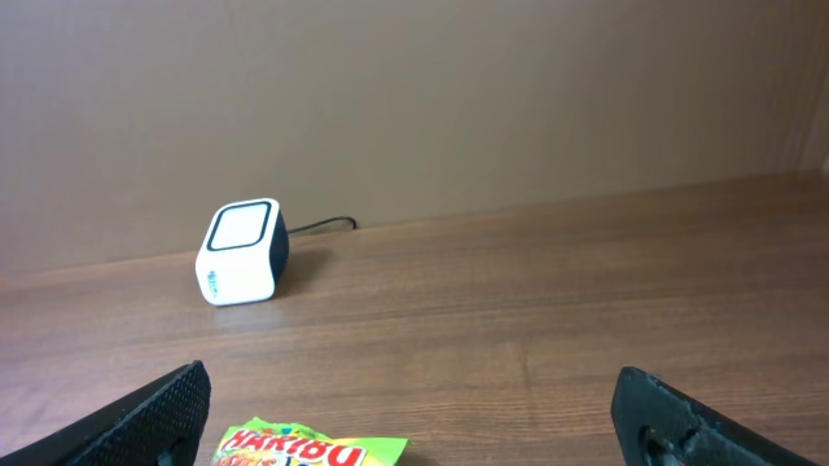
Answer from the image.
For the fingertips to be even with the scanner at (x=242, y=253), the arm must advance 35.6 centimetres.
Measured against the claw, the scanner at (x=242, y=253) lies left.
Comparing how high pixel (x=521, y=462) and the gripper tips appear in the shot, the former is lower.
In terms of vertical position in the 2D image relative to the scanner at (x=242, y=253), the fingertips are further down.
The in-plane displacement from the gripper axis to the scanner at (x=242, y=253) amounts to 19.6 centimetres to the left and 15.2 centimetres down.
